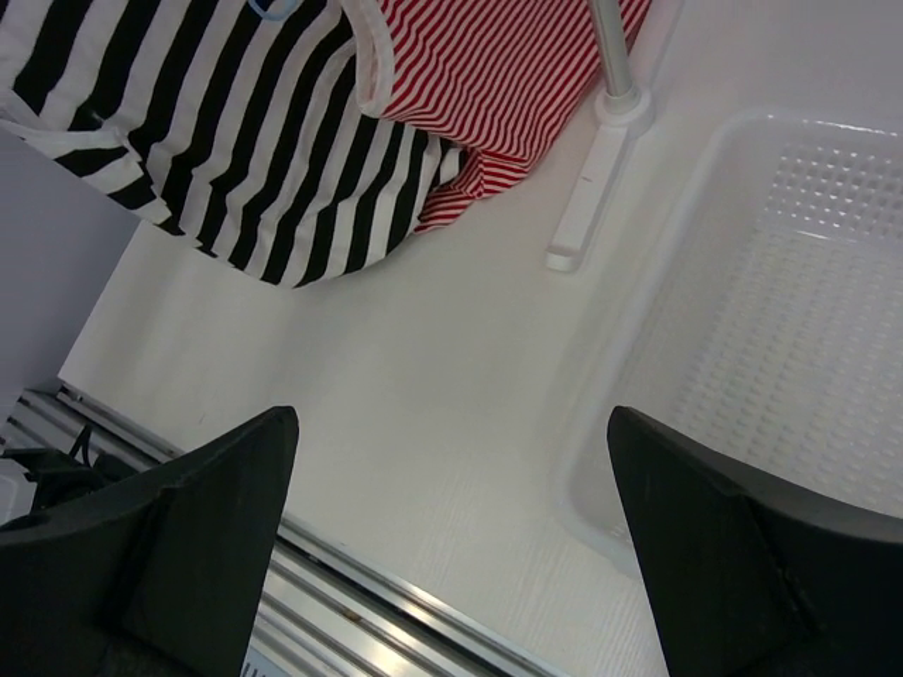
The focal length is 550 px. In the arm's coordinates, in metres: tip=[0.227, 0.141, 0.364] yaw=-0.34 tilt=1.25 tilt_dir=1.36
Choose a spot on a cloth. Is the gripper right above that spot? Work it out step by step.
Cloth: pixel (484, 74)
Going straight down, the gripper lands at: (596, 498)
Offset right in the image: about -0.054 m
Offset up in the image: about 0.359 m
Image right, in the arm's axes = (cos(yaw), sin(yaw)) = (cos(-0.34), sin(-0.34)) = (0.943, -0.333)
Image up, in the arm's axes = (-sin(yaw), cos(yaw)) = (0.333, 0.943)
Move = offset right * image right + offset up * image up = -0.054 * (0.943, -0.333) + 0.359 * (0.333, 0.943) = (0.069, 0.357) m
New position = tip + move = (0.227, 0.141) + (0.069, 0.357) = (0.296, 0.498) m
Distance to move = sqrt(0.069^2 + 0.357^2) = 0.364 m
Lined up (within 0.02 m)? 0.364 >= 0.02, so no
